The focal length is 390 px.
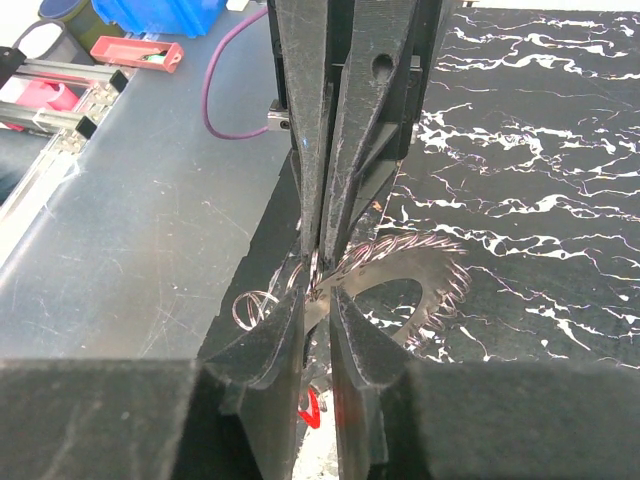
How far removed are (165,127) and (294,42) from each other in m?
0.567

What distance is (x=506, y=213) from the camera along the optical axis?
0.445m

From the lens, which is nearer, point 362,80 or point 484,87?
point 362,80

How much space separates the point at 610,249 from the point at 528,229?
80 mm

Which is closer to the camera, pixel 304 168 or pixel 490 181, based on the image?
pixel 304 168

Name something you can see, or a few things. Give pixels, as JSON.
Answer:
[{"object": "keyring", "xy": [435, 273]}, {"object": "red key", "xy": [311, 410]}]

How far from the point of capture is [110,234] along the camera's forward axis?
0.572 meters

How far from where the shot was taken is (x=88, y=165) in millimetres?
650

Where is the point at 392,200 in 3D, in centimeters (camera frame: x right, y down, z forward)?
(8.9, -5.4, 48.6)

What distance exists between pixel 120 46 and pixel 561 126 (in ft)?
2.511

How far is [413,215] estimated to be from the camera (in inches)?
18.55

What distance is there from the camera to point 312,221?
152mm

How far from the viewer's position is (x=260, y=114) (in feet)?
1.977

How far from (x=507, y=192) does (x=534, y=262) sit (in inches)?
3.54

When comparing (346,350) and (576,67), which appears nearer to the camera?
(346,350)

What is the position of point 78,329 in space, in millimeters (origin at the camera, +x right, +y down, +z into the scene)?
(-321, 113, 515)

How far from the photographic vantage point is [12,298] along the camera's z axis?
0.565 m

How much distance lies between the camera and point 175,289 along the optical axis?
50.5 centimetres
